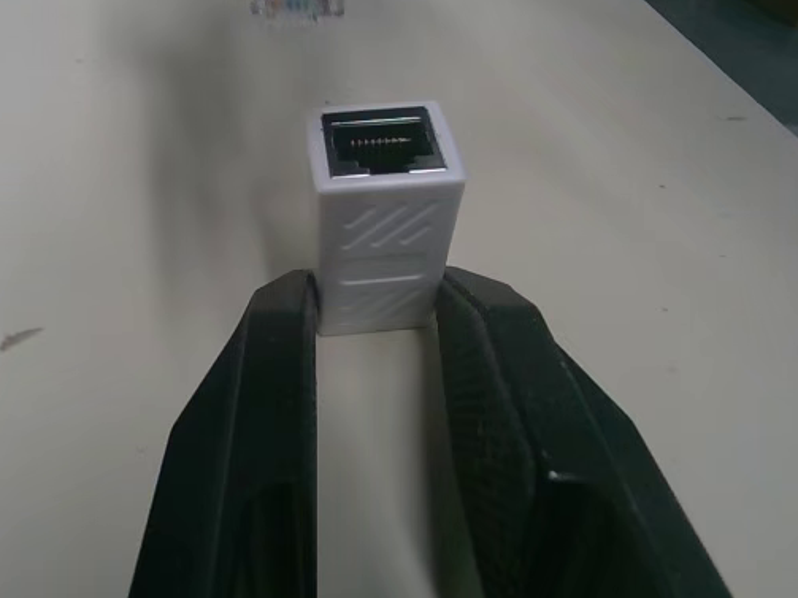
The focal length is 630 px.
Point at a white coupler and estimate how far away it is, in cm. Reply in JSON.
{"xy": [384, 222], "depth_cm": 8.7}
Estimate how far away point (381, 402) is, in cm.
9.6
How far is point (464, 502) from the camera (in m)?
0.08
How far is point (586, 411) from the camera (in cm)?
6.4
